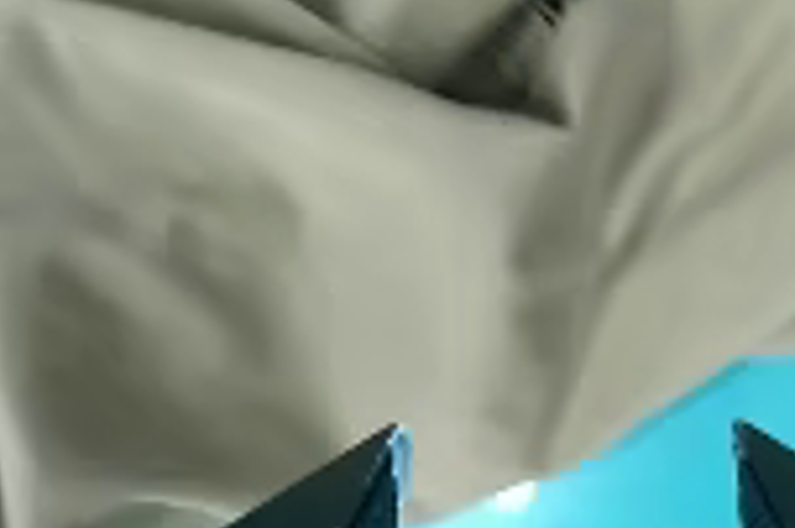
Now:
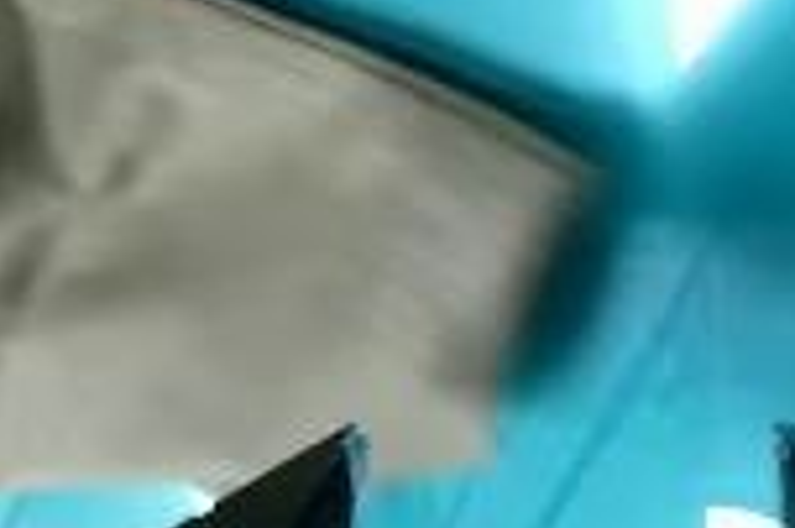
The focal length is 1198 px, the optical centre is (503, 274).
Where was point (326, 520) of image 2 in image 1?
on the gripper
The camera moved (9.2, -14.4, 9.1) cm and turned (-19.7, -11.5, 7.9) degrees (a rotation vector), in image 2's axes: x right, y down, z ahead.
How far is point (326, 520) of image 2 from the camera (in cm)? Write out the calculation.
Match in image 1: it moves with the camera, so can't triangulate
Estimated depth ≈ 14.8 cm
